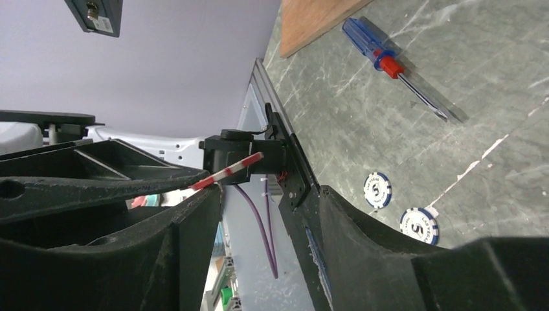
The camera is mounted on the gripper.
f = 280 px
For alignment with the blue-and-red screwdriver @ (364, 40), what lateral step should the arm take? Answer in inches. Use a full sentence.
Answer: The lateral move that lines the hand up with the blue-and-red screwdriver @ (364, 40) is 4.0 inches right.
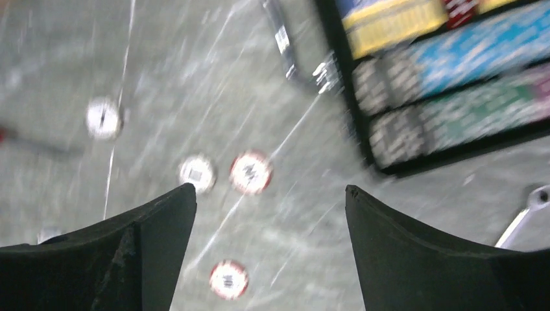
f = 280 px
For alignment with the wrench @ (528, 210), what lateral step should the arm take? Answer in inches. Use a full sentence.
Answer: The lateral move that lines the hand up with the wrench @ (528, 210) is 9.0 inches right.
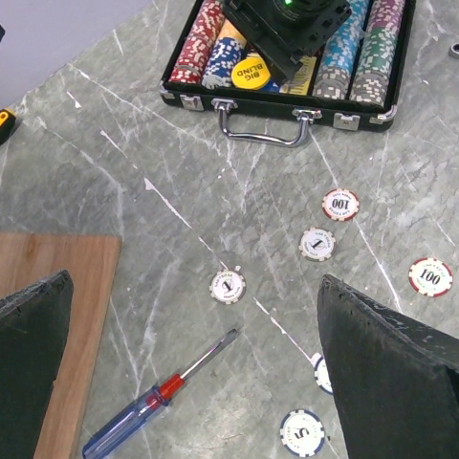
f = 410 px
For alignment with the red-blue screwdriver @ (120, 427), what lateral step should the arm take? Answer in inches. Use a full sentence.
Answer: The lateral move that lines the hand up with the red-blue screwdriver @ (120, 427) is 3.3 inches left.
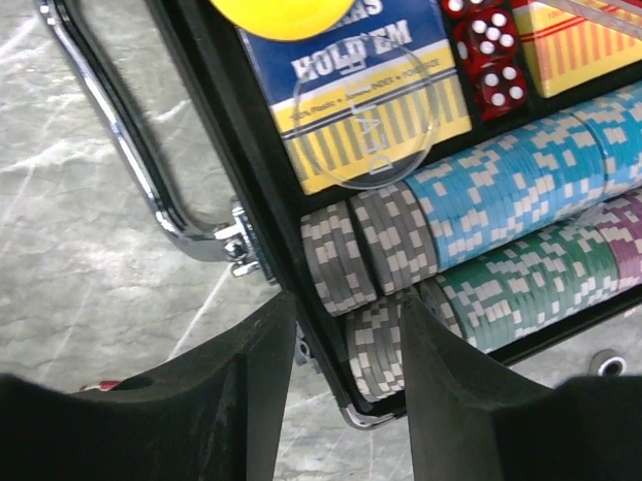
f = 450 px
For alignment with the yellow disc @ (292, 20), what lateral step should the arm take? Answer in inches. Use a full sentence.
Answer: The lateral move that lines the hand up with the yellow disc @ (292, 20) is 0.6 inches left.
